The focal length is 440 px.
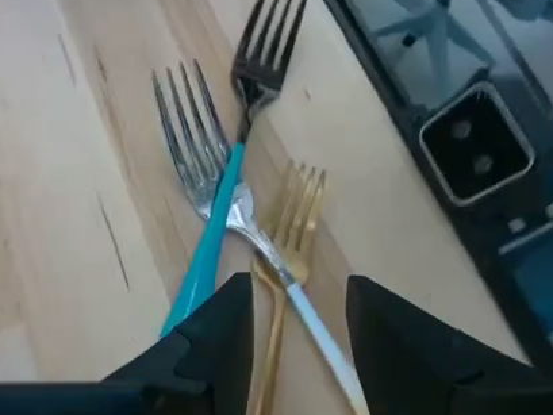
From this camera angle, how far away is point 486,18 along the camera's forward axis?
175.0 cm

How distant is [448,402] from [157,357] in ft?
0.137

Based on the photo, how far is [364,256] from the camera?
7.56 inches

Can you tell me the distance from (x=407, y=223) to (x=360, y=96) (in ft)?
0.236

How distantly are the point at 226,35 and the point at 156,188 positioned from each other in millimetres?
92

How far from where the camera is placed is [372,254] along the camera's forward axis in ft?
0.636

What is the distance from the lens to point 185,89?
0.194 m

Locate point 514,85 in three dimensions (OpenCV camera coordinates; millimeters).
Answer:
(101, -52, 189)

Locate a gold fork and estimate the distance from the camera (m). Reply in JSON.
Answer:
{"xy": [285, 252], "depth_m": 0.179}

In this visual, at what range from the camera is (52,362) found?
134mm

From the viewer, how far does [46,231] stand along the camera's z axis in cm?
15.0

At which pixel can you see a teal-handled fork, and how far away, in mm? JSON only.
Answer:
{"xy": [211, 226], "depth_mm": 169}

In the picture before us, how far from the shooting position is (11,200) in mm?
149

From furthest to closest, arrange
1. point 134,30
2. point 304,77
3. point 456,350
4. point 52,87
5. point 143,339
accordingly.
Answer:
1. point 304,77
2. point 134,30
3. point 52,87
4. point 143,339
5. point 456,350

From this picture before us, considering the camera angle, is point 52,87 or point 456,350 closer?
point 456,350

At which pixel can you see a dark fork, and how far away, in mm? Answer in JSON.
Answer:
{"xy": [265, 37], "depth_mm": 222}

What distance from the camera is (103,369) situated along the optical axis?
0.455ft

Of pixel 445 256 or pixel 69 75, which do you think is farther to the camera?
pixel 445 256

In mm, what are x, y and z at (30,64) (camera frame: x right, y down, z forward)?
(-99, -58, 173)

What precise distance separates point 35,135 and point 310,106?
0.122 meters
